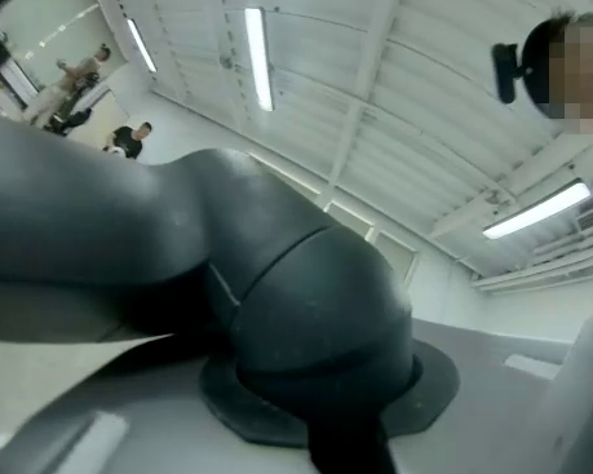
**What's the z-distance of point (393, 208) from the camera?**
270 cm.

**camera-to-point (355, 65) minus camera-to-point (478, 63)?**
Depth difference is 62 cm.

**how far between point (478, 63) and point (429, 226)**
approx 229 cm

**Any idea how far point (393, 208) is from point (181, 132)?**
I'd say 432 cm.

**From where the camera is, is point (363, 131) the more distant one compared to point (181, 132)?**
no

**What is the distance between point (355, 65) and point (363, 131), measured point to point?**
I get 75 cm.

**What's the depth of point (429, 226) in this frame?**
Somewhere near 256 cm.

